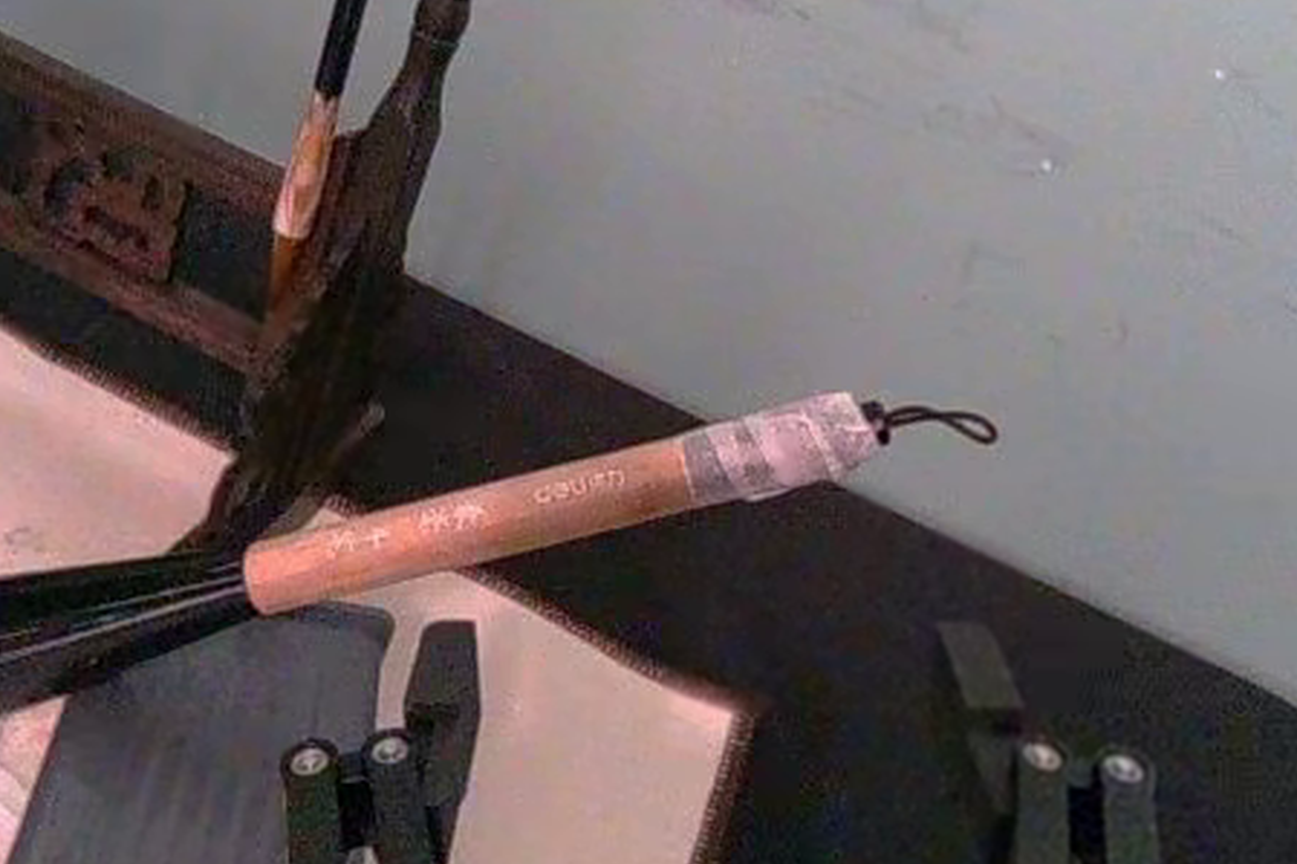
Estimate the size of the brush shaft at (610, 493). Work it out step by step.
True size ≈ 11.5 cm
Opposite edges: (246, 589), (869, 426)
Size in pixels = √((869 - 246)² + (589 - 426)²) = 644 px
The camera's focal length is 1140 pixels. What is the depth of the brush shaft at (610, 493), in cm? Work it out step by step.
Depth = focal length × true size / size in pixels = 1140 × 11.5 / 644 = 20.4 cm
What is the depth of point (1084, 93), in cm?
40.2
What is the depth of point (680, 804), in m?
0.302
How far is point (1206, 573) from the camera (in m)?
0.453
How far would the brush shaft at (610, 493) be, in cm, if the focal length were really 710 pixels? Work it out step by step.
Depth = focal length × true size / size in pixels = 710 × 11.5 / 644 = 12.7 cm
